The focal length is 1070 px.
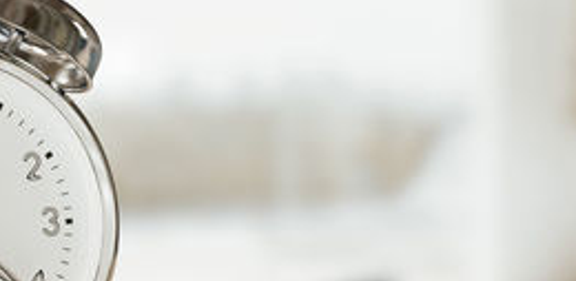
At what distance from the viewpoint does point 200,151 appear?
473 centimetres

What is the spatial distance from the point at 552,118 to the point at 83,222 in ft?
13.1

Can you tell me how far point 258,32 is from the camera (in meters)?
4.52

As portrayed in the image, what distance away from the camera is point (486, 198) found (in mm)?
4338

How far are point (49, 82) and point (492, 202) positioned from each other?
4014 millimetres

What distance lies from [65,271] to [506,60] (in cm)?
400

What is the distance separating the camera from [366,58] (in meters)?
4.50

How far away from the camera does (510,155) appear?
14.0ft

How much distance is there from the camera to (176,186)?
4.77 meters

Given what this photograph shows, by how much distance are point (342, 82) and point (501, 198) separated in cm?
82

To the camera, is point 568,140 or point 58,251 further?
point 568,140

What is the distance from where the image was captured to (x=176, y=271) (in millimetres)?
4618

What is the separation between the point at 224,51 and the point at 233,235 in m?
0.80

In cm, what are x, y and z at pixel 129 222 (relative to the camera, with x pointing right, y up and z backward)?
(-71, -37, -477)

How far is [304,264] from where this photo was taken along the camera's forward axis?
4598 mm

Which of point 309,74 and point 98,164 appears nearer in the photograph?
point 98,164

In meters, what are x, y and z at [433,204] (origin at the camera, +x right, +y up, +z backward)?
(0.63, -0.28, -4.65)

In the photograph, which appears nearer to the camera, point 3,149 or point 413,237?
point 3,149

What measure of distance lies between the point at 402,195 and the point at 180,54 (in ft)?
3.73

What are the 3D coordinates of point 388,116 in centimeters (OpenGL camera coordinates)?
(43, 10, -458)

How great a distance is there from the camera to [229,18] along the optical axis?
453 cm
